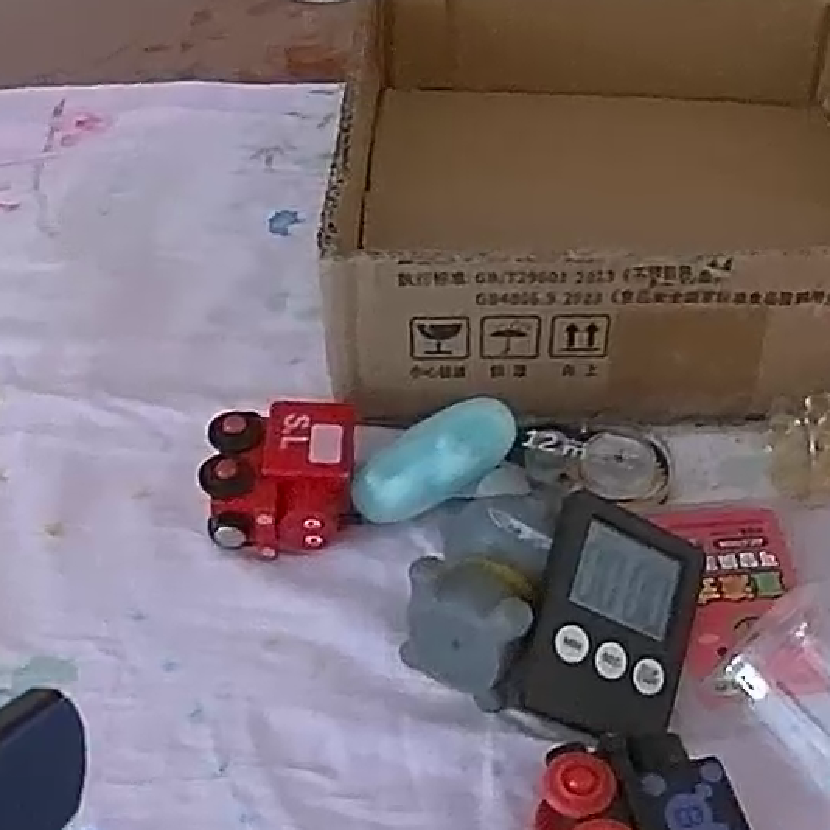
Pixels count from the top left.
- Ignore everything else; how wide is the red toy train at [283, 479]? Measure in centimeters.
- 4.9 cm
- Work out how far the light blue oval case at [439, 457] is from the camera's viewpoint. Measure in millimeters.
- 362 mm
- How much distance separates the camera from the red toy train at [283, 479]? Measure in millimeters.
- 370 mm
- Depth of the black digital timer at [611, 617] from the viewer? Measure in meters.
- 0.331 m
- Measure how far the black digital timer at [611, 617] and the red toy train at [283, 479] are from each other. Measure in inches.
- 4.5 in
